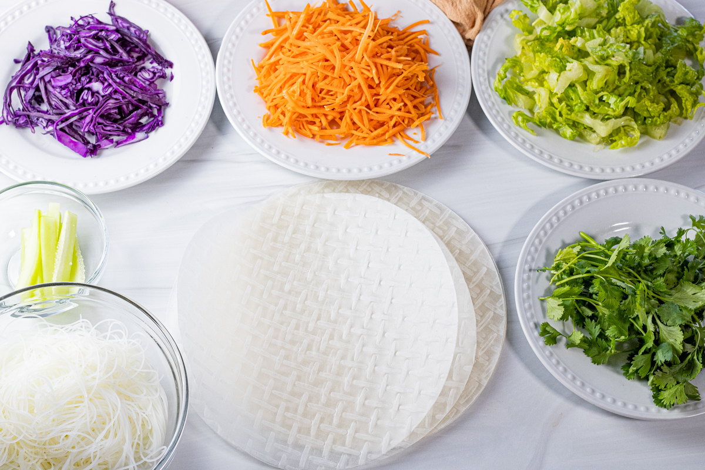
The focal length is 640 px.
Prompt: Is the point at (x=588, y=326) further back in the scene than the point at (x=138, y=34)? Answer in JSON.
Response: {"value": false}

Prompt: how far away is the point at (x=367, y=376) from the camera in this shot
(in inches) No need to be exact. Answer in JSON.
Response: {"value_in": 20}

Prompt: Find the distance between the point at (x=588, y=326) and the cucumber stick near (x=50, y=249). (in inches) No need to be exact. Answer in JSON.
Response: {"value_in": 17}

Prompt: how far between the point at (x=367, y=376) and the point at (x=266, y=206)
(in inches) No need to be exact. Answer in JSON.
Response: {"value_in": 7}

